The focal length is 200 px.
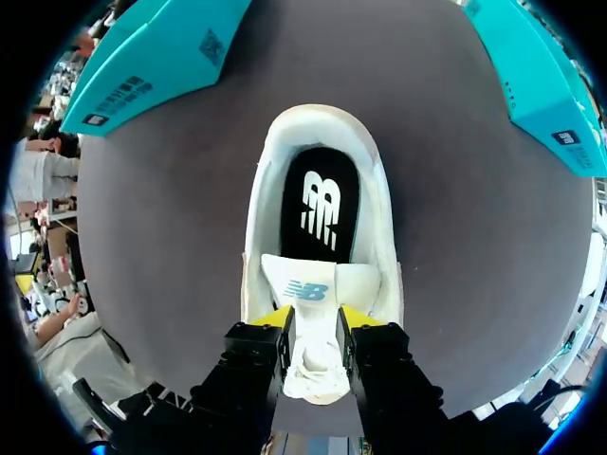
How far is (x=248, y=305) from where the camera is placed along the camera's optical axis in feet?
0.365

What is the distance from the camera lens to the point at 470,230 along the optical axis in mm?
184

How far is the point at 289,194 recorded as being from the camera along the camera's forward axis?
0.148m

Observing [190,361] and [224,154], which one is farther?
[190,361]

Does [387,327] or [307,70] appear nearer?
[387,327]

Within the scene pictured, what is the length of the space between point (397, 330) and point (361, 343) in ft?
0.062

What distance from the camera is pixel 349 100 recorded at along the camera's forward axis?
6.80 inches

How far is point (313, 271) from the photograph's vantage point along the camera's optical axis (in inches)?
4.01

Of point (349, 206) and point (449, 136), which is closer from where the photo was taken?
point (349, 206)

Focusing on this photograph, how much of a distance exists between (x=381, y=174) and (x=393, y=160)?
10.2 centimetres

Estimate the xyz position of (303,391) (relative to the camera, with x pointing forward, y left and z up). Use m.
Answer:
(0.135, 0.013, -0.140)

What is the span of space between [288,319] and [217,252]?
15.7cm

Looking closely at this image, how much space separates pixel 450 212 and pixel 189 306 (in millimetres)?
356

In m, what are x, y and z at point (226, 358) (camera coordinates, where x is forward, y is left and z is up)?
(0.062, 0.036, -0.050)

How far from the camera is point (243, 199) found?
0.198 meters

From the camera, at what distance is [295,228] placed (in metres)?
0.153

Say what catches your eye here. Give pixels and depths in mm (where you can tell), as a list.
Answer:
- white tongue [352, 285]: 105 mm
- small code square [211, 42]
- dark insole [322, 159]
- large white logo [321, 207]: 149 mm

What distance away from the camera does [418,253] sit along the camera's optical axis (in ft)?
0.634
